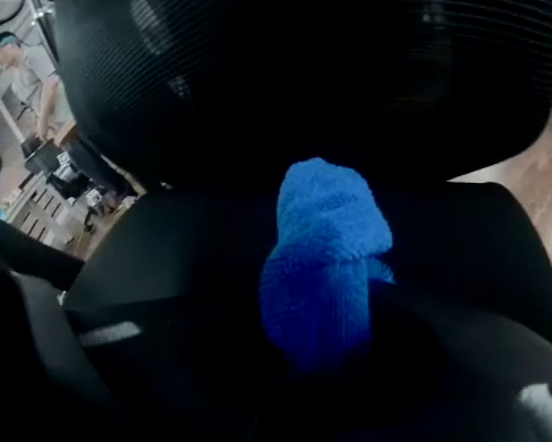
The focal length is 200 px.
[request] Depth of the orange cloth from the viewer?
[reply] This photo doesn't show any orange cloth.
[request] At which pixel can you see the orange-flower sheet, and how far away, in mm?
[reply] I can't answer that: there isn't an orange-flower sheet in the photo.
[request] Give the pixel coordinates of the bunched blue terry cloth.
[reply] <326, 249>
